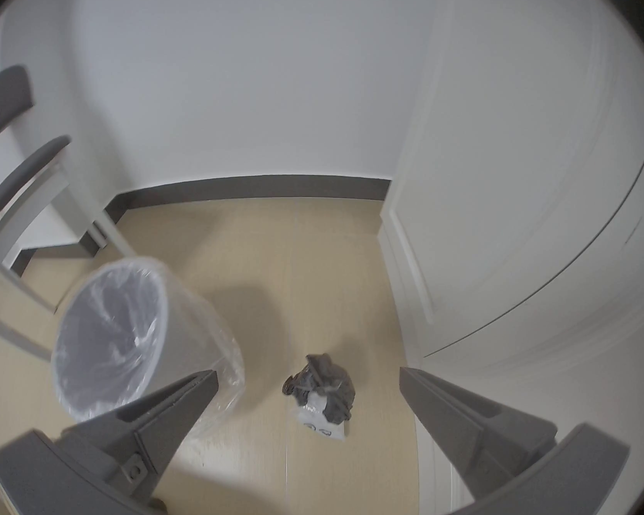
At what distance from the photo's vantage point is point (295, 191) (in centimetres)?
71.9

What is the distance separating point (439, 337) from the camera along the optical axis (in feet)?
0.907

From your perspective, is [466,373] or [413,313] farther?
[413,313]

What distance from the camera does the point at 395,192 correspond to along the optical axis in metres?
0.462

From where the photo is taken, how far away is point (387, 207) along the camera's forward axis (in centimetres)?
50.8

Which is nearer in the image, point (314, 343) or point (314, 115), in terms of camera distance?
point (314, 343)

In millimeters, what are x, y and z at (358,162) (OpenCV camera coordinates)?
(128, -321, 647)

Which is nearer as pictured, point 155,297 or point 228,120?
point 155,297

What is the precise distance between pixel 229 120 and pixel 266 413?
2.490 ft

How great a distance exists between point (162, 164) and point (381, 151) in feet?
2.536

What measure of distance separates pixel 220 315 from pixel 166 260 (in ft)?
0.935

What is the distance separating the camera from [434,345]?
286mm

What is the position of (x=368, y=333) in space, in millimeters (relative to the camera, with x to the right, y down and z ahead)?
(109, 171, 434)

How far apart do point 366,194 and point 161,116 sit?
0.763 meters

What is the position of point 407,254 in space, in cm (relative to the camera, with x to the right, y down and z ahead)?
(17.6, -0.7, 39.9)

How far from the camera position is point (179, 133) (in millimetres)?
496

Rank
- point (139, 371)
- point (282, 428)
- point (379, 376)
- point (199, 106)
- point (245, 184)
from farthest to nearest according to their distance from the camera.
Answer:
point (245, 184) → point (199, 106) → point (379, 376) → point (282, 428) → point (139, 371)

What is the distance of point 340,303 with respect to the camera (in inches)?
18.79

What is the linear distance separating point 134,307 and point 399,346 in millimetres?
523

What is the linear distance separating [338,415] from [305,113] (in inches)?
27.40

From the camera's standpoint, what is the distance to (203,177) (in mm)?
637

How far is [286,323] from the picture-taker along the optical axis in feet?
1.416

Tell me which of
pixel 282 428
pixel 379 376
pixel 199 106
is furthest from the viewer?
pixel 199 106
